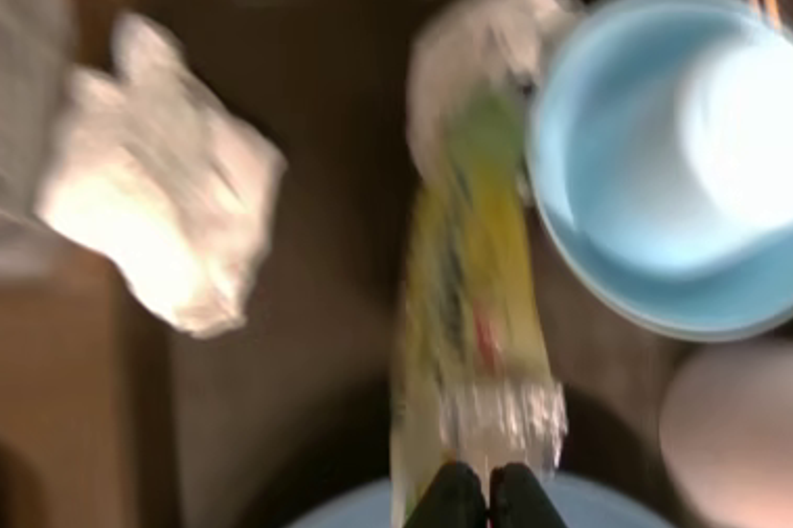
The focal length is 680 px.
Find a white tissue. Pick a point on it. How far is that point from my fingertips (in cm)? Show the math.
Where the fingertips would meet: pixel (470, 498), depth ~ 9.5 cm
White tissue: pixel (160, 191), depth ~ 20.9 cm
Ahead = object depth - fingertip depth = 20.9 - 9.5 = 11.4 cm
Right of the fingertips ~ -9.7 cm
Down from the fingertips ~ -5.4 cm
Total distance = sqrt(ahead**2 + right**2 + down**2) = sqrt(11.4**2 + (-9.7)**2 + (-5.4)**2) = 15.9 cm
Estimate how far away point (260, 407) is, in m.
0.246
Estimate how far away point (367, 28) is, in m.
0.269
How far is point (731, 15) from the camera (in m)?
0.238
